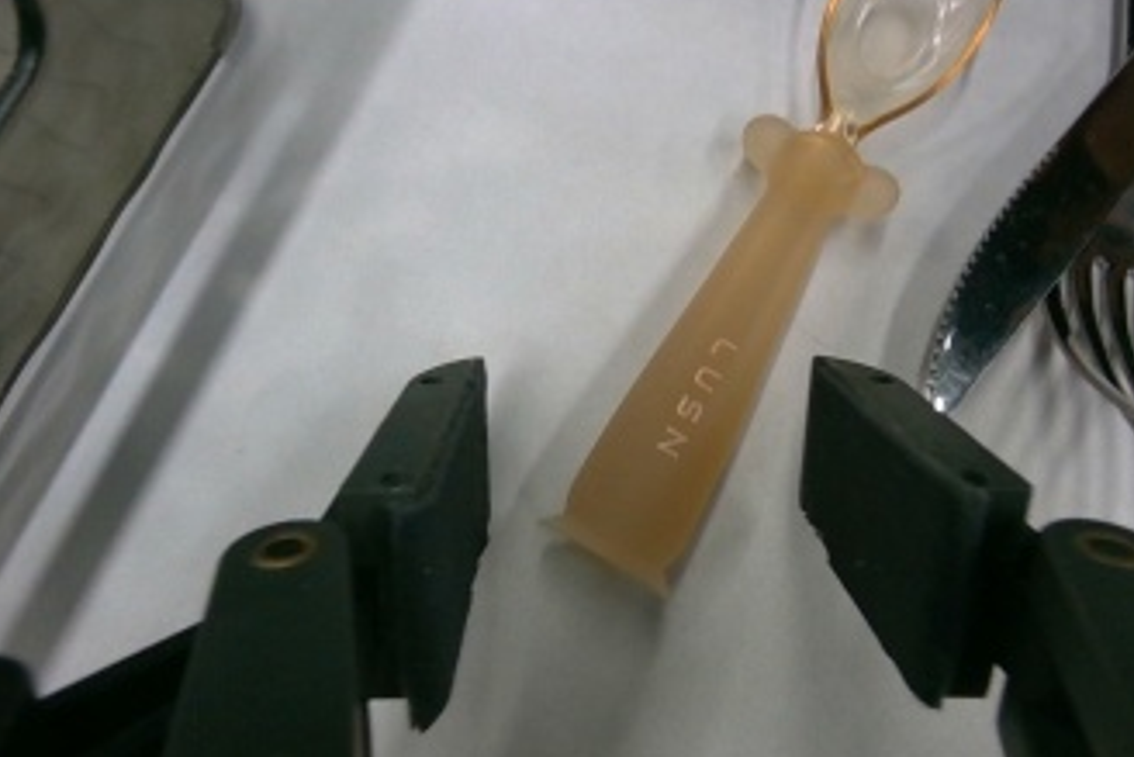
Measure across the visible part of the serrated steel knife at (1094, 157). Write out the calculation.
True span ≈ 1.4 cm
Edge pixels: (1065, 134), (1127, 183)
Apparent span = sqrt((1127 - 1065)^2 + (183 - 134)^2) = 79 px
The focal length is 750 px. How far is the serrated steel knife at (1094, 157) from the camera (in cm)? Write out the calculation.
Depth = focal length * true span / apparent span = 750 * 1.4 / 79 = 13.3 cm
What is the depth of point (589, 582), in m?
0.114
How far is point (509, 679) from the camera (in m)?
0.110
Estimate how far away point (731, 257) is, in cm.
11.9
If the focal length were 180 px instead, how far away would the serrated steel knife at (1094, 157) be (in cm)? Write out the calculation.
Depth = focal length * true span / apparent span = 180 * 1.4 / 79 = 3.2 cm
